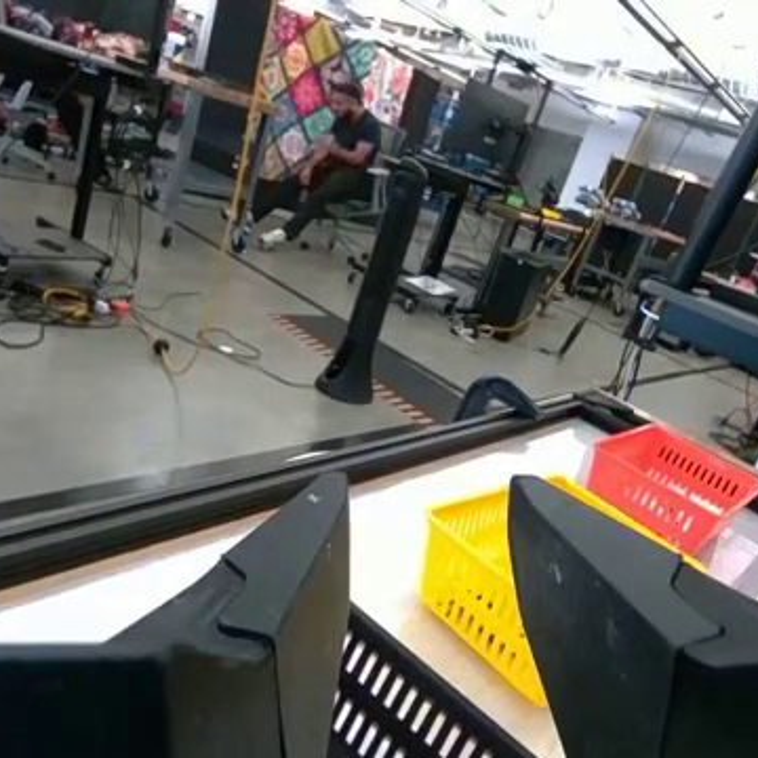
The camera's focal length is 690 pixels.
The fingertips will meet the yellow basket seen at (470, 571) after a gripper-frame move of 4.1 centimeters to the right, 15.4 centimeters down and 20.2 centimeters forward.
